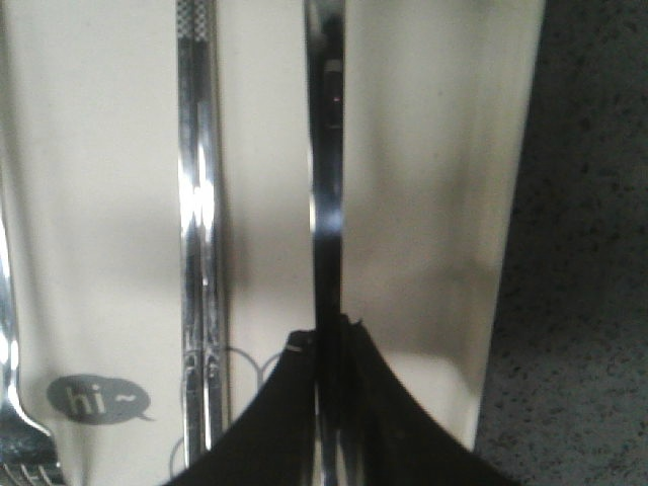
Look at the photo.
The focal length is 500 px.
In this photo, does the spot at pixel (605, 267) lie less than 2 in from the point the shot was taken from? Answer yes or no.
No

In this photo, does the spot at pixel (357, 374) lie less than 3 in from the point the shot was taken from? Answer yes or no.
No

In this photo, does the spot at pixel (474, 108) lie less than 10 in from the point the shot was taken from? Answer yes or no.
Yes

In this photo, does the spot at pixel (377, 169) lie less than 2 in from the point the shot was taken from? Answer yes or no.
No

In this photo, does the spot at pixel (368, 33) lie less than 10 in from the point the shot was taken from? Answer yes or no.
Yes

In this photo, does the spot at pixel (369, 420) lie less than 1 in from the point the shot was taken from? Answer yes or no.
No

